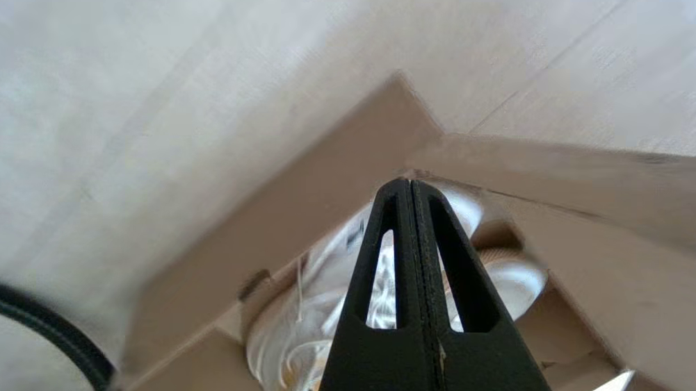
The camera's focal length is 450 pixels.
Prompt: How much is the distance from pixel (525, 86) to pixel (611, 36)?
A) 7.5 centimetres
B) 3.6 centimetres
C) 2.5 centimetres
D) 5.2 centimetres
Response: A) 7.5 centimetres

Prompt: Find the distance between pixel (30, 385) and the camera.
A) 86.1 centimetres
B) 47.6 centimetres
Response: B) 47.6 centimetres

Prompt: Depth of pixel (611, 36) from the viewer?
A) 34.5 centimetres
B) 18.2 centimetres
C) 65.5 centimetres
D) 124.2 centimetres
Response: A) 34.5 centimetres

Prompt: distance camera pixel (565, 51)
A) 34.7 centimetres
B) 22.2 centimetres
Response: A) 34.7 centimetres

Prompt: For this image, determine the depth of pixel (525, 86).
A) 14.3 centimetres
B) 36.0 centimetres
C) 22.7 centimetres
D) 57.1 centimetres
Response: B) 36.0 centimetres

